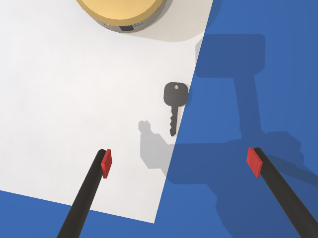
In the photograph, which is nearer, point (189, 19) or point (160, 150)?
point (189, 19)

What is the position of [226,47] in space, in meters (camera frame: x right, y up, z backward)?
(0.067, 0.072, -0.215)

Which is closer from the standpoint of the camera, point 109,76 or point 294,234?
point 109,76

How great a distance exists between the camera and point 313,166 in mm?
237

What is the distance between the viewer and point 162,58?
21.7 centimetres

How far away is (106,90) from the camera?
22.2 cm

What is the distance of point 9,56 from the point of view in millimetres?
216

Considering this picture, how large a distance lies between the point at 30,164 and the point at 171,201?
162 mm

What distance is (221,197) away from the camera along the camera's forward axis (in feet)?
0.800

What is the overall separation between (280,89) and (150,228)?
0.691 feet

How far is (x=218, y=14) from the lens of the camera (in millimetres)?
210

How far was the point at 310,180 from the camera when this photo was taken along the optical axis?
240 mm

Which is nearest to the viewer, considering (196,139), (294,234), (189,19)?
(189,19)

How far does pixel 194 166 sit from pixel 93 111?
0.410ft

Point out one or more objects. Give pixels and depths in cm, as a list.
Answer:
- key [175,101]: 22.1 cm

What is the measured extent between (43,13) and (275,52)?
0.765 feet

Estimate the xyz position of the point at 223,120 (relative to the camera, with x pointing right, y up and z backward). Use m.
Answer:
(0.068, -0.001, -0.228)

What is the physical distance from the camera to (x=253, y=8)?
8.23 inches
